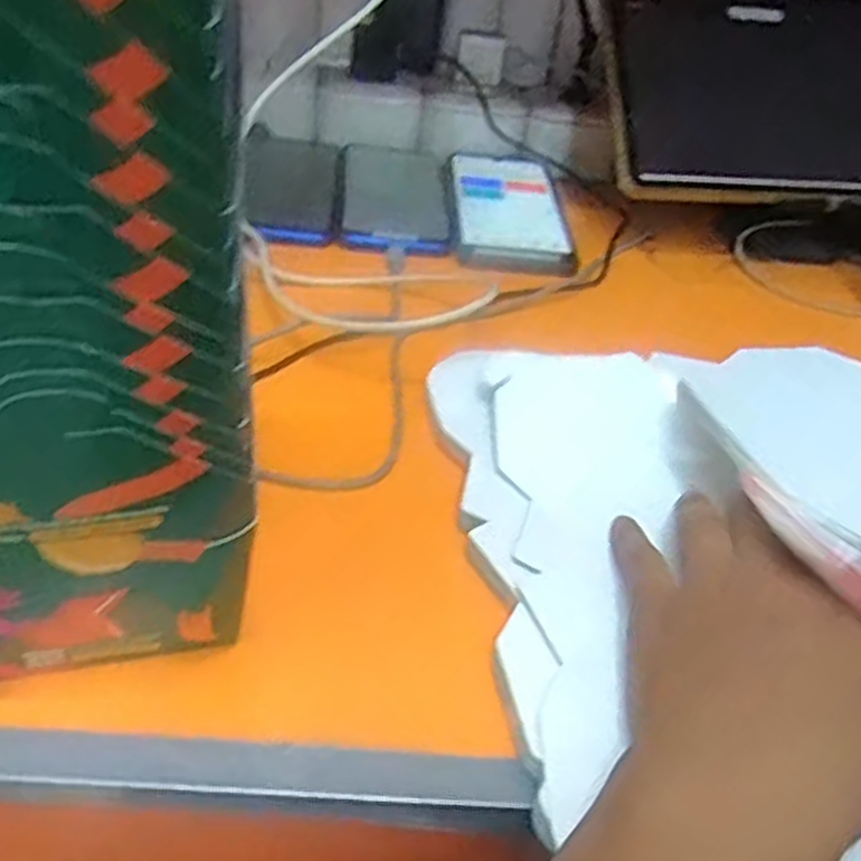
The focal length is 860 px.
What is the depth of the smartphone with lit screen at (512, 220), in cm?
57.9
